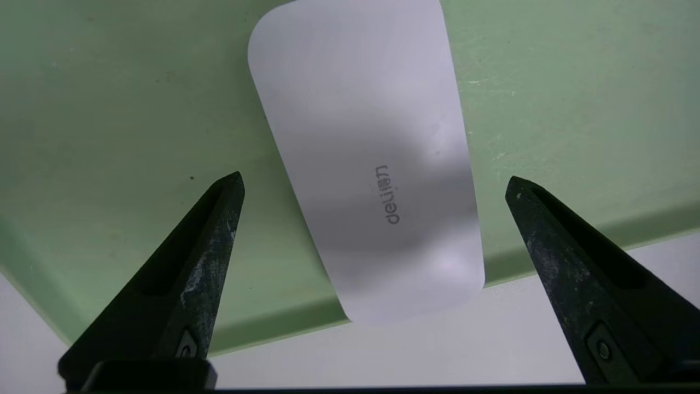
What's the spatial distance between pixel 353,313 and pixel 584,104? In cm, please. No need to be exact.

Around 13 cm, point to point.

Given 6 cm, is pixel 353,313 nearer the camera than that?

No

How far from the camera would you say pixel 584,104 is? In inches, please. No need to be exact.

6 in from the camera.

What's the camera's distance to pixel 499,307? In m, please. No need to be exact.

It's 0.19 m away.

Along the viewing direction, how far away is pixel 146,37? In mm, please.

It's 125 mm away.

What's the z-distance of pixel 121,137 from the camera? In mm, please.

I'd estimate 139 mm.

